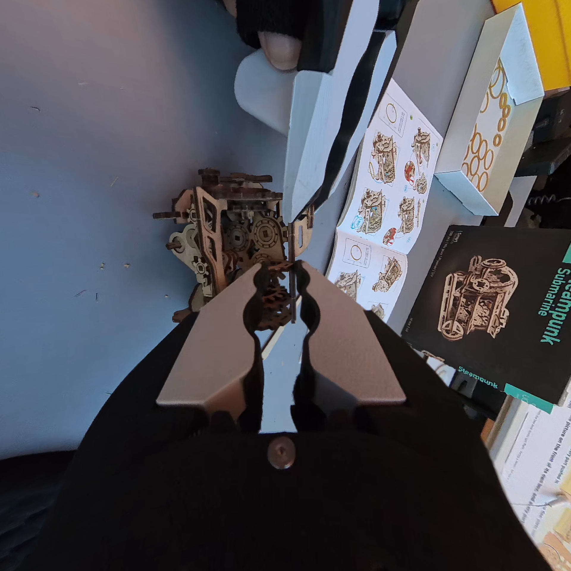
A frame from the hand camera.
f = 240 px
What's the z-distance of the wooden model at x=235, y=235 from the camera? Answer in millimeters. 149 millimeters
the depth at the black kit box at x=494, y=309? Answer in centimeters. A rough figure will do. 30 centimeters
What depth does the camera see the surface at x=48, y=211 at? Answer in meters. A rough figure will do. 0.13 meters
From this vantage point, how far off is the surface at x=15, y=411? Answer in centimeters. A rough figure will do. 14 centimeters
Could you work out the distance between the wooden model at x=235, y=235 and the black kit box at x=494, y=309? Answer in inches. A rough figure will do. 13 inches
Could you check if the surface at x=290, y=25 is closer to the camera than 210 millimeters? Yes
